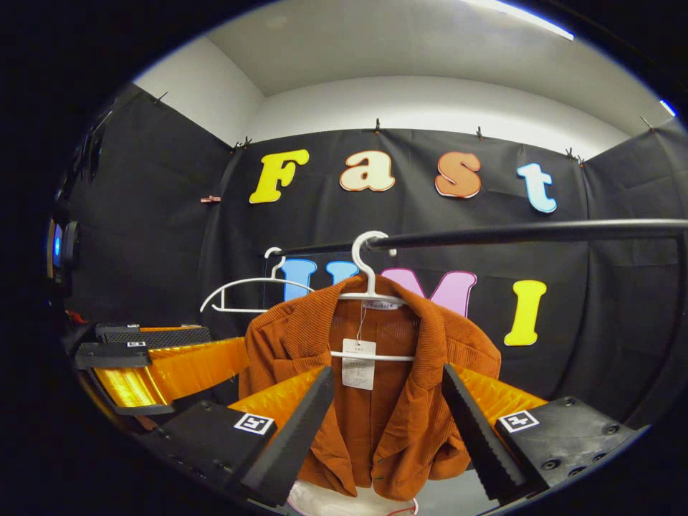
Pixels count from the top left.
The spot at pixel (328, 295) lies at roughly 0.29 meters from the camera.
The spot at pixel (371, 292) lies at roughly 0.30 meters from the camera.
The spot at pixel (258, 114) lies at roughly 1.78 meters from the camera.
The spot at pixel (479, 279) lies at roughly 0.72 meters from the camera.
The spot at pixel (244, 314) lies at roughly 0.95 meters from the camera.
